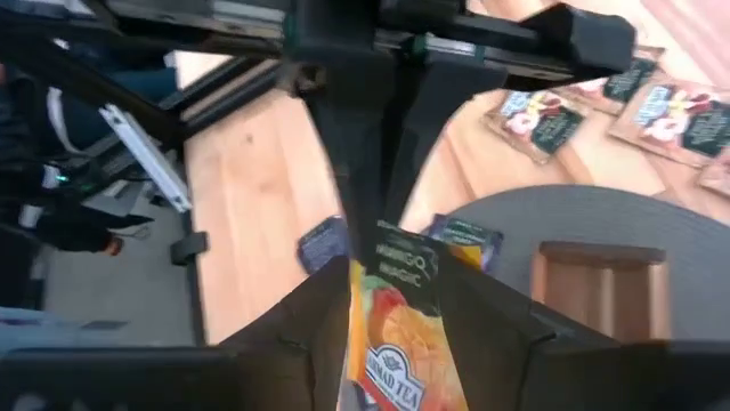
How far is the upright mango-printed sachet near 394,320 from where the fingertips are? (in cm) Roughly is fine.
~3cm
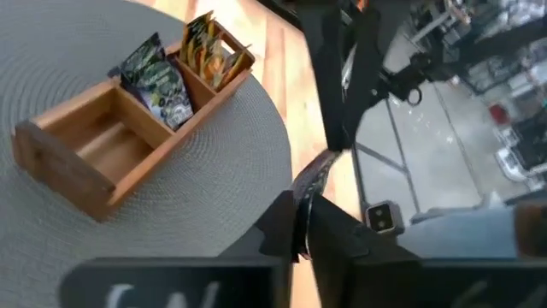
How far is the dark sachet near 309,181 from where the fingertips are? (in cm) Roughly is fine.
~1cm
